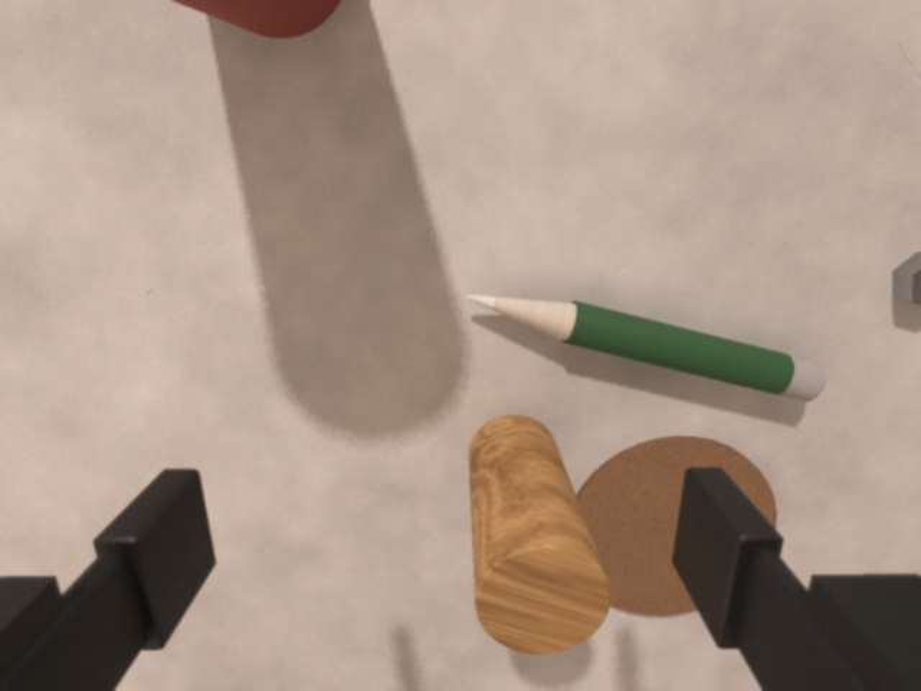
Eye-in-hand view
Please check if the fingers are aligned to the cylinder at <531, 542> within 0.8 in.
no
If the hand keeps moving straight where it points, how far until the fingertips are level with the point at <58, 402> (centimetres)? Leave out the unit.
11.6
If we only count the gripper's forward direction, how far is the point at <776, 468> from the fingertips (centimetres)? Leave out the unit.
11.9
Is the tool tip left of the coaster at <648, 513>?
yes
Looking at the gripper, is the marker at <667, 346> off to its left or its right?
right
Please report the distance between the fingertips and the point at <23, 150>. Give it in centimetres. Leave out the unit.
21.2
